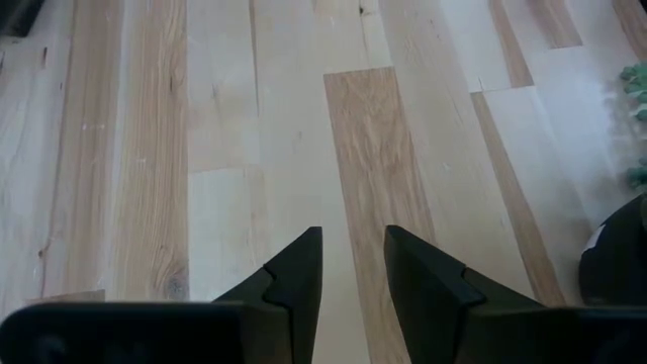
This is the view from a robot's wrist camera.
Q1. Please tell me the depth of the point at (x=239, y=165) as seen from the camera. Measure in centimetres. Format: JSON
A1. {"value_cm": 19.2}

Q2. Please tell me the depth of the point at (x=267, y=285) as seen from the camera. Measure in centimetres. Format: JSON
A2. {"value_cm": 6.6}

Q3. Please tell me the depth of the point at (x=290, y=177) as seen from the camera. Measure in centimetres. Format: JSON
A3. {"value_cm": 19.0}

